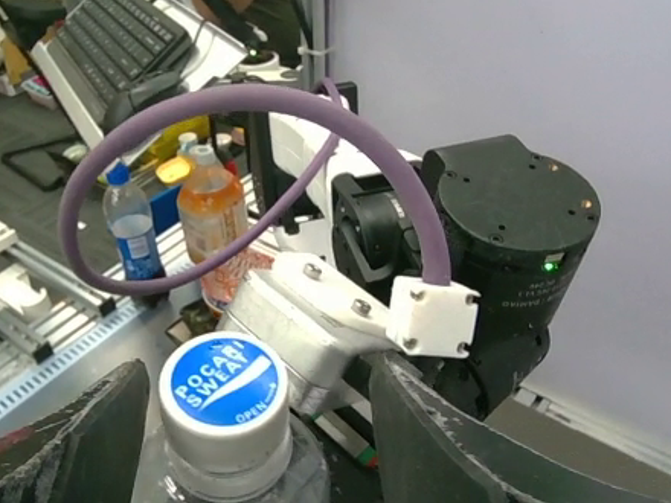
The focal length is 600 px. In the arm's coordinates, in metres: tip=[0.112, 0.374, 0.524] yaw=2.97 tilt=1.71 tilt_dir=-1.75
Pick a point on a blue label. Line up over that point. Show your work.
Blue label: pixel (224, 378)
Where the gripper would land: (259, 372)
Error right in the picture ≈ -0.008 m
Error up in the picture ≈ -0.009 m
Picture right, in the arm's axes = (cos(yaw), sin(yaw)) = (cos(2.97), sin(2.97)) = (-0.985, 0.171)
Picture up, in the arm's axes = (-sin(yaw), cos(yaw)) = (-0.171, -0.985)
Move = error right · picture right + error up · picture up = -0.008 · (-0.985, 0.171) + (-0.009) · (-0.171, -0.985) = (0.009, 0.007) m
Target = tip + move = (0.112, 0.374) + (0.009, 0.007) = (0.121, 0.381) m
Length of the move = √(0.009² + 0.007²) = 0.011 m
Lined up before moving (within 0.02 m)? 0.011 < 0.02, so yes
